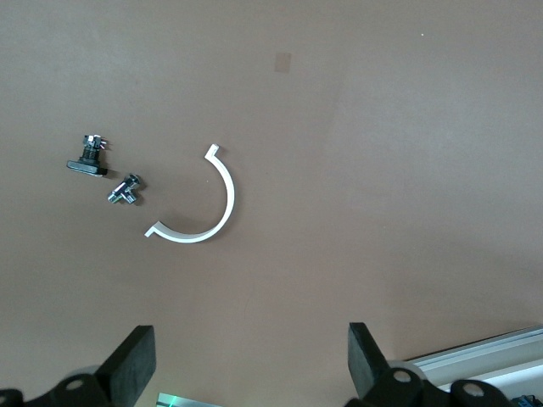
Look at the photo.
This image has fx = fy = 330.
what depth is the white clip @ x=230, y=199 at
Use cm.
54.0 centimetres
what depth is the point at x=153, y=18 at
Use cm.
50.1 centimetres
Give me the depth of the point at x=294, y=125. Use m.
0.527 metres
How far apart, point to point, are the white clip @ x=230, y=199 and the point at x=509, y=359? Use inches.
21.1 inches
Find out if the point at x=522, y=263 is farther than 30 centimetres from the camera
yes
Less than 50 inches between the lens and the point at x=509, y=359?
yes
